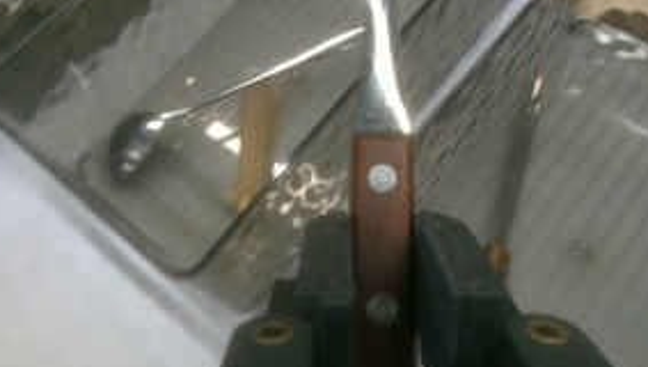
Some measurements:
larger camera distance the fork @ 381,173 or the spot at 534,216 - The spot at 534,216.
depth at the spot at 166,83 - 32.2 centimetres.
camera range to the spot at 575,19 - 28.7 centimetres.
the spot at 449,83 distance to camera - 28.6 centimetres.
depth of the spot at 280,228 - 21.9 centimetres.
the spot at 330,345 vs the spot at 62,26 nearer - The spot at 330,345.
